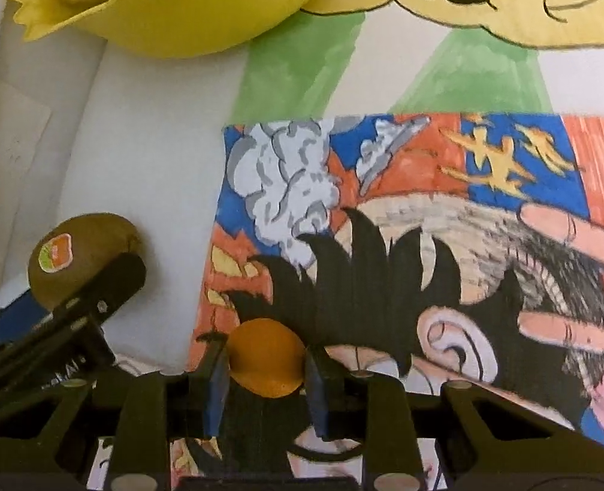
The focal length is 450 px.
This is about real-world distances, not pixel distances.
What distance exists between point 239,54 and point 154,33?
0.057 m

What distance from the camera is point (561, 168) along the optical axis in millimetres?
138

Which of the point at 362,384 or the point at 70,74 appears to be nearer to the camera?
the point at 362,384

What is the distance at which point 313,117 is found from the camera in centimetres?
19.3

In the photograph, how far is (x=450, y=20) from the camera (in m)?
0.178

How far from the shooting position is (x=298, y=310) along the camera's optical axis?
18.6 cm

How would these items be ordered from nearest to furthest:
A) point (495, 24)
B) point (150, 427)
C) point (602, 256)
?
1. point (150, 427)
2. point (602, 256)
3. point (495, 24)

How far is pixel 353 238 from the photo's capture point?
18.1cm

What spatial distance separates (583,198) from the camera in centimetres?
13.5

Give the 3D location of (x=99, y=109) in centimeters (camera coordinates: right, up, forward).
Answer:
(-13.6, 9.3, 27.2)

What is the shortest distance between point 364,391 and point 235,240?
12.3 cm

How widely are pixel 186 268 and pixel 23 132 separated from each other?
0.152 m

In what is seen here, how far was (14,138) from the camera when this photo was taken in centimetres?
23.8

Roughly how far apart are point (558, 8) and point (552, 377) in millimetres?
154

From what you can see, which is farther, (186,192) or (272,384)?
(186,192)

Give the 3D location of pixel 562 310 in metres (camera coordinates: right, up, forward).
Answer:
(0.094, -0.023, 0.140)

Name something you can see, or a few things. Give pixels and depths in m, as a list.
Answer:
- small orange fruit (266, 357): 0.138 m

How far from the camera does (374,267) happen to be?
0.574 ft
